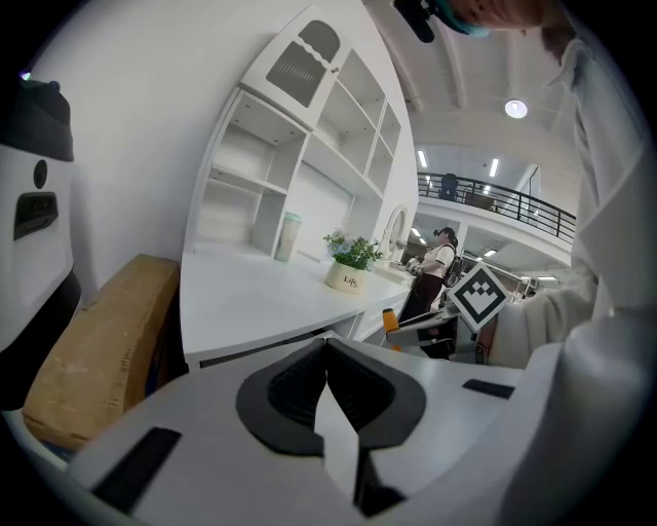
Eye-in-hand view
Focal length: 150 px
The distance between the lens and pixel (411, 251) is 424.7 centimeters.
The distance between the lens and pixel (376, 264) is 173.0 centimeters.
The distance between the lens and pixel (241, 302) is 24.0 centimeters.
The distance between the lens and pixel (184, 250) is 33.2 centimeters.
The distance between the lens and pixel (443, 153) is 342.5 centimeters.
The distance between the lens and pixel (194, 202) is 31.9 centimeters.
